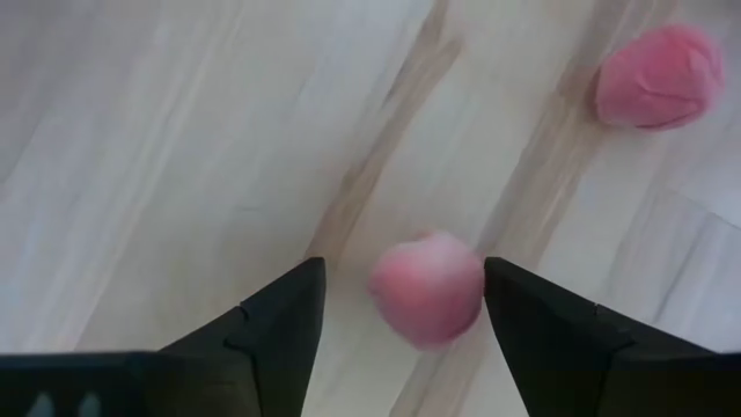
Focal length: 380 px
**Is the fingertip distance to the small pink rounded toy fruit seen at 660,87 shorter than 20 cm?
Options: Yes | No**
Yes

